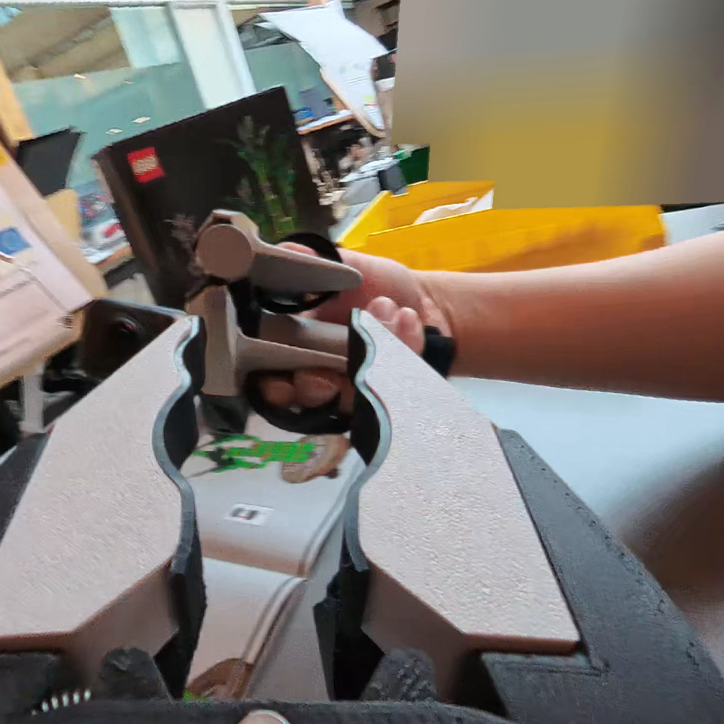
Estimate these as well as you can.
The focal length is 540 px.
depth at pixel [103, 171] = 17.4 inches.
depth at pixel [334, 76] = 52.5 inches.
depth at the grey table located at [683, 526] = 11.9 inches.
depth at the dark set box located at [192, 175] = 18.4 inches.
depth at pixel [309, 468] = 16.3 inches.
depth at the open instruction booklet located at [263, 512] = 14.8 inches.
